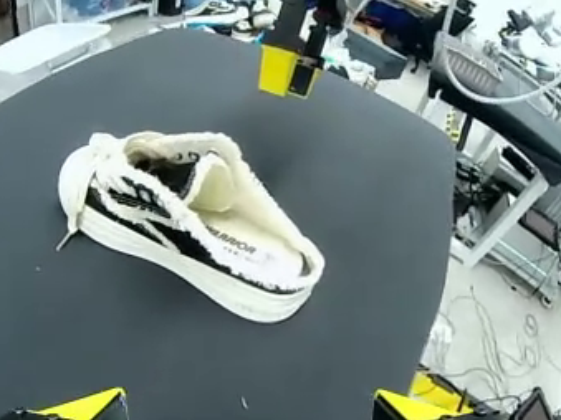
Input: camera distance: the surface at 397,374 less than the shoe seen at 191,224? Yes or no?
Output: No.
Input: What's the distance to the surface at 105,138 from the camera position (cm)?
Output: 27.8cm.
Input: Camera distance of the surface at 366,298 (cm)?
Output: 31.4cm.
Input: Find the real distance, not the image one, between the surface at 545,253 and the shoe seen at 191,224. (in cm)
Output: 184.3cm.
Input: I wonder if the surface at 288,73 is further away from the camera than the surface at 441,2. Yes or no?
Output: No.
Input: With the surface at 65,157 as zero, what's the depth of the surface at 545,253 (cm)?
Output: 104.2cm.
